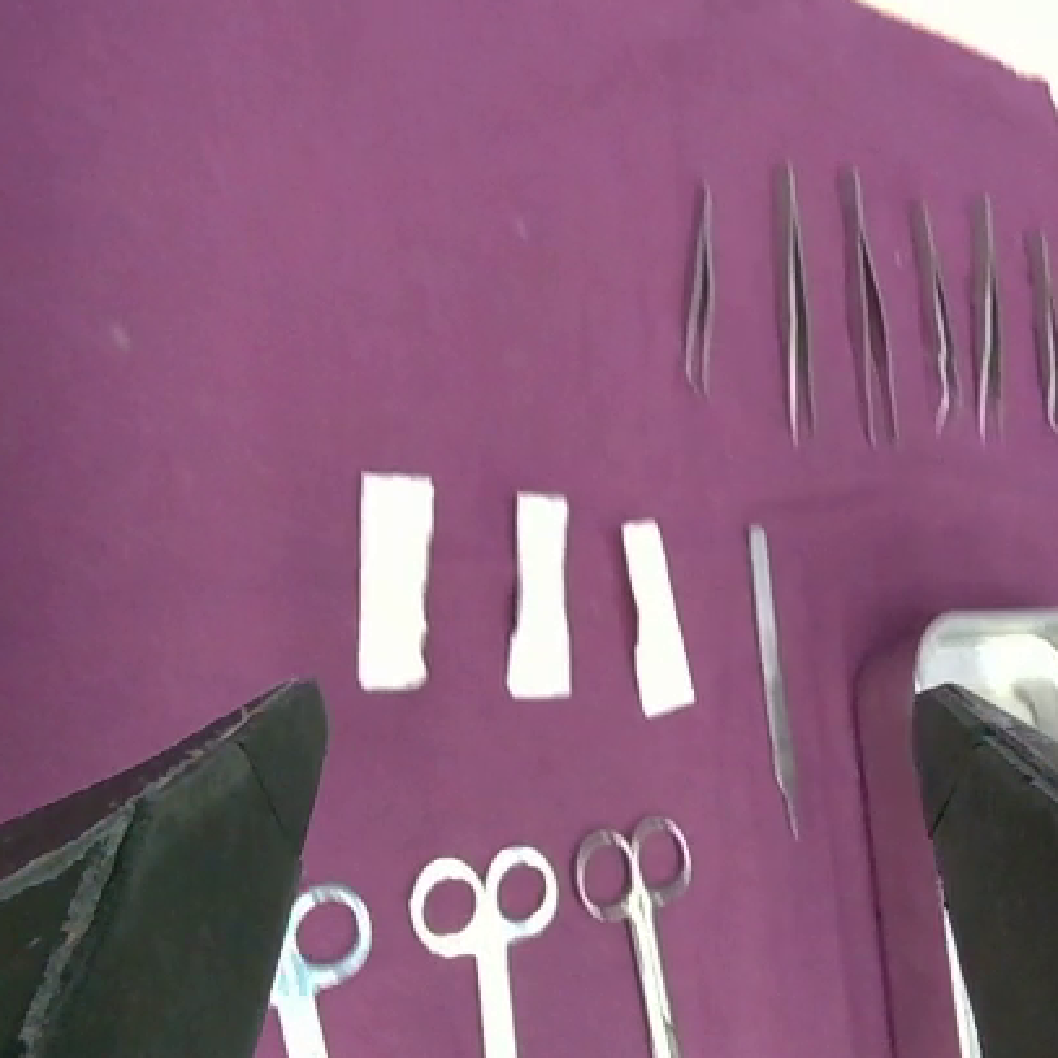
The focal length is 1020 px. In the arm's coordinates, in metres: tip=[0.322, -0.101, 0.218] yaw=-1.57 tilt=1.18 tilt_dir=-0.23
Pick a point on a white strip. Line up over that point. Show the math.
White strip: pixel (539, 645)
Where the gripper would land: (316, 782)
Offset right in the image ≈ 0.075 m
Offset up in the image ≈ 0.051 m
Image right, in the arm's axes = (cos(yaw), sin(yaw)) = (cos(-1.57), sin(-1.57)) = (0.001, -1.000)
Image up, in the arm's axes = (-sin(yaw), cos(yaw)) = (1.000, 0.001)
Move = offset right × image right + offset up × image up = 0.075 × (0.001, -1.000) + 0.051 × (1.000, 0.001) = (0.051, -0.075) m
Goal = tip + move = (0.322, -0.101) + (0.051, -0.075) = (0.373, -0.176) m
Distance to move = √(0.051² + (-0.075)²) = 0.091 m
Lined up already (within 0.02 m)? 0.091 ≥ 0.02, so no
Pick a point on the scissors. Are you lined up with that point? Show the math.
Scissors: pixel (487, 931)
Where the gripper would land: (316, 782)
Offset right in the image ≈ 0.062 m
Offset up in the image ≈ -0.047 m
Image right, in the arm's axes = (cos(yaw), sin(yaw)) = (cos(-1.57), sin(-1.57)) = (0.001, -1.000)
Image up, in the arm's axes = (-sin(yaw), cos(yaw)) = (1.000, 0.001)
Move = offset right × image right + offset up × image up = 0.062 × (0.001, -1.000) + (-0.047) × (1.000, 0.001) = (-0.047, -0.062) m
Goal = tip + move = (0.322, -0.101) + (-0.047, -0.062) = (0.275, -0.163) m
Distance to move = √((-0.047)² + (-0.062)²) = 0.078 m
Lined up (within 0.02 m)? 0.078 ≥ 0.02, so no
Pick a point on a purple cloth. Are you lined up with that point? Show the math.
Purple cloth: pixel (152, 248)
Where the gripper would land: (316, 782)
Offset right in the image ≈ -0.067 m
Offset up in the image ≈ 0.164 m
Image right, in the arm's axes = (cos(yaw), sin(yaw)) = (cos(-1.57), sin(-1.57)) = (0.001, -1.000)
Image up, in the arm's axes = (-sin(yaw), cos(yaw)) = (1.000, 0.001)
Move = offset right × image right + offset up × image up = -0.067 × (0.001, -1.000) + 0.164 × (1.000, 0.001) = (0.164, 0.067) m
Goal = tip + move = (0.322, -0.101) + (0.164, 0.067) = (0.486, -0.034) m
Distance to move = √(0.164² + 0.067²) = 0.177 m
Lined up (within 0.02 m)? 0.177 ≥ 0.02, so no
